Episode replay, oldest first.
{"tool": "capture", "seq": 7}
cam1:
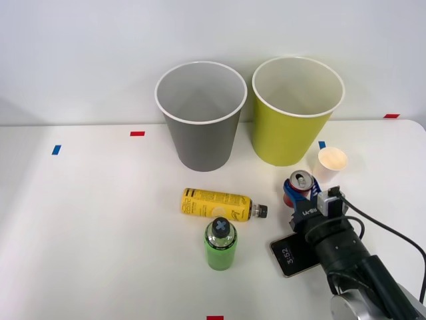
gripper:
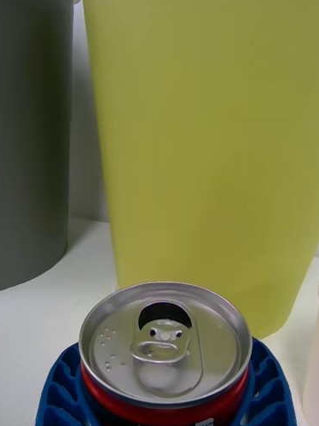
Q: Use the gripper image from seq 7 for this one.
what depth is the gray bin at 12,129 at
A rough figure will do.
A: Somewhere near 238 millimetres.
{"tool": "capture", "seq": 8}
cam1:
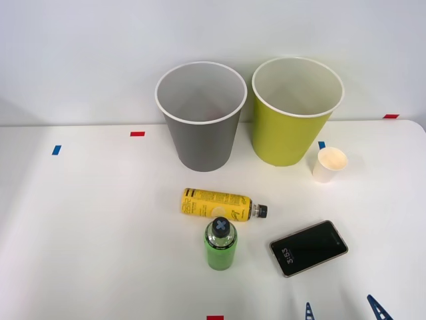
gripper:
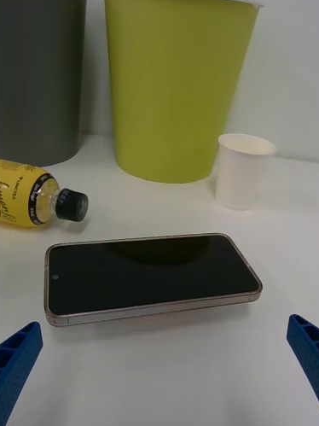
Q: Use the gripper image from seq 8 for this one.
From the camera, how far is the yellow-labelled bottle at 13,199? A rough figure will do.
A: Depth: 325 millimetres.
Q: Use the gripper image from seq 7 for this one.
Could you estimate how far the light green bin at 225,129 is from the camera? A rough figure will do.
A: About 168 millimetres.
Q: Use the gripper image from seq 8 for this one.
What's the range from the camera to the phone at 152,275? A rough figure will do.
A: About 256 millimetres.
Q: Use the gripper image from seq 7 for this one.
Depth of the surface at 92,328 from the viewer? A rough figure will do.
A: Maybe 108 millimetres.
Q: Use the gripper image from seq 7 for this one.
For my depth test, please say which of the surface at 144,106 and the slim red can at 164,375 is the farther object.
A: The surface at 144,106 is farther.
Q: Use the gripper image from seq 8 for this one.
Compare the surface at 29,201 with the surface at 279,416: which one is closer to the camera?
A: The surface at 279,416 is the nearer one.
